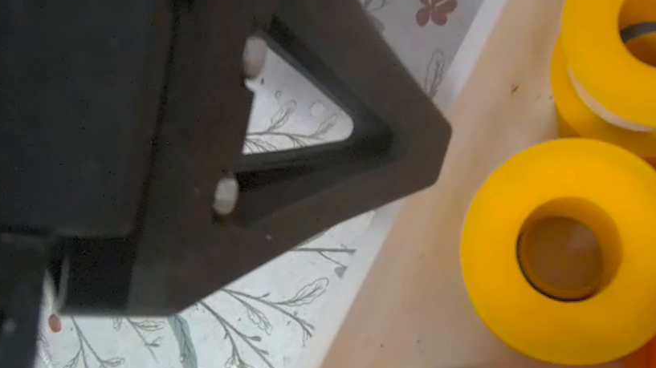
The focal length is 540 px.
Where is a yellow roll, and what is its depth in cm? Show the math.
Location: (570, 321)
Edges: (574, 139), (574, 364)
Apparent size = 364 - 139 = 225 px
Actual size: about 5.8 cm
Distance from the camera = focal length * actual size / apparent size = 540 * 5.8 / 225 = 13.9 cm
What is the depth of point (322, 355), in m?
0.139
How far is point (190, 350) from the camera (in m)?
0.221
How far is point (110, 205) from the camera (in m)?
0.071
